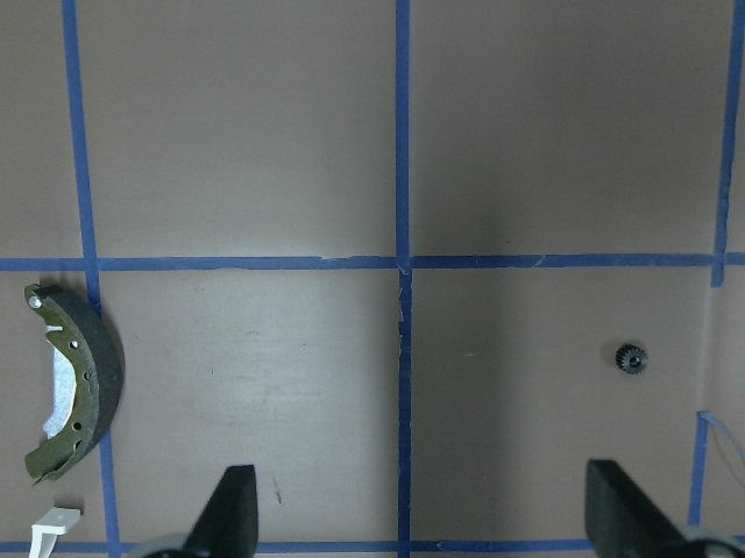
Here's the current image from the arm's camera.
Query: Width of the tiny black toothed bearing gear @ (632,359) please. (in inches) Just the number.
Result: 1.0
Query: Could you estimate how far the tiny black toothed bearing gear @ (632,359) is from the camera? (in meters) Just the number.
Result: 0.425
